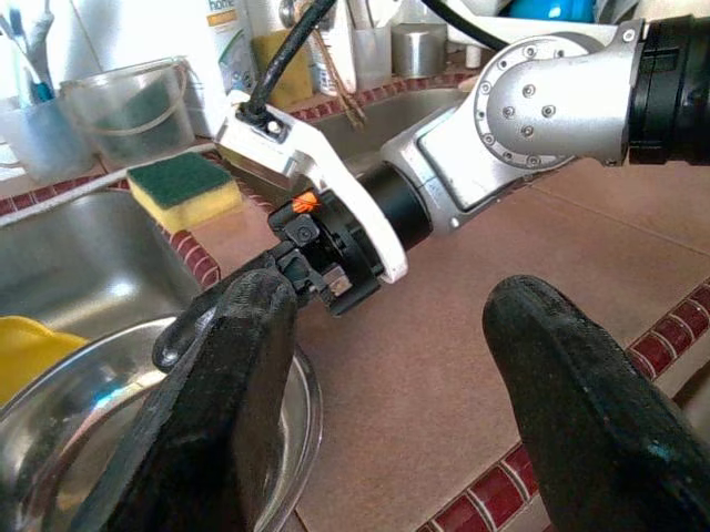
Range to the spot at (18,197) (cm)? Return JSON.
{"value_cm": 46}
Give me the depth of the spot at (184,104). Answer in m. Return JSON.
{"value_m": 0.49}
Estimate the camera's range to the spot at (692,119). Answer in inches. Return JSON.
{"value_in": 7}
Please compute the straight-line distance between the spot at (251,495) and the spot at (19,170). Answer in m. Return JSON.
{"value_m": 0.58}
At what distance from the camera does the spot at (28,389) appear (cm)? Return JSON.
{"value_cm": 21}
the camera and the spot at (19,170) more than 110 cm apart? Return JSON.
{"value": false}
